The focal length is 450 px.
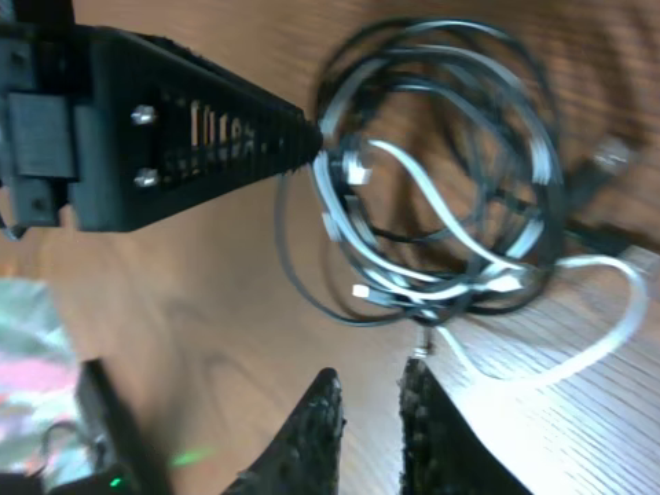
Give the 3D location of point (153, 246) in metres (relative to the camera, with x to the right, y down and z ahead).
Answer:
(-0.203, -0.001, 0.527)

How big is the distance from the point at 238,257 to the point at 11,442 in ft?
3.099

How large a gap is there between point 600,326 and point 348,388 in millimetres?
164

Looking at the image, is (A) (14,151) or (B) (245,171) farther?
(B) (245,171)

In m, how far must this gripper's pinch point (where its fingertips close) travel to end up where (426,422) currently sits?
0.031

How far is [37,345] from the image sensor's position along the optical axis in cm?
95.2

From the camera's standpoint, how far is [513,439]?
21.9 centimetres

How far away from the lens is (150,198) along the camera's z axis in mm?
155

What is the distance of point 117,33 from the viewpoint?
0.438 ft

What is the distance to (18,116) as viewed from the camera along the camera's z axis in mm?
135

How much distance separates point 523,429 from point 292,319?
0.183m

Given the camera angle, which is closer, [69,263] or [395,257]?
[395,257]

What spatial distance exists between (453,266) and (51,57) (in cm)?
19.8

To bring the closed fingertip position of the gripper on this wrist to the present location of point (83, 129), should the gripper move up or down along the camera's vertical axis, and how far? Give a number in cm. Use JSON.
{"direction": "up", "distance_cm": 7.0}

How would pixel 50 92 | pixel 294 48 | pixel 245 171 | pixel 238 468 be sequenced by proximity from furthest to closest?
pixel 238 468, pixel 294 48, pixel 245 171, pixel 50 92

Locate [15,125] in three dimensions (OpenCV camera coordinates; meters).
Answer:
(-0.092, -0.036, 0.136)

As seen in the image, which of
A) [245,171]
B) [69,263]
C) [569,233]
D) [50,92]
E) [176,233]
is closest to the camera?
[50,92]

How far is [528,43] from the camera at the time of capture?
22.3 centimetres

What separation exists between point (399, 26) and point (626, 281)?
0.202m

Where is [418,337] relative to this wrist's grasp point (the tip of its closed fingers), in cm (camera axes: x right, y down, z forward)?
(4.7, 1.9, 16.7)

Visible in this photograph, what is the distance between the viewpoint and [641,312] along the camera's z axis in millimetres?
182

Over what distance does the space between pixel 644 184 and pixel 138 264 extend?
52.3 centimetres

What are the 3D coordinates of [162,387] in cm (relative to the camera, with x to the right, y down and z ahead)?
(-18.0, 15.1, 49.4)

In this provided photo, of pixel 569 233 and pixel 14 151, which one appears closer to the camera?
pixel 14 151

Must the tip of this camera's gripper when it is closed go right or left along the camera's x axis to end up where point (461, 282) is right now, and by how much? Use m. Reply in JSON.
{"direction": "right", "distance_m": 0.058}

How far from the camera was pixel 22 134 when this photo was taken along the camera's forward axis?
0.137 metres

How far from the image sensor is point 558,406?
0.668 ft
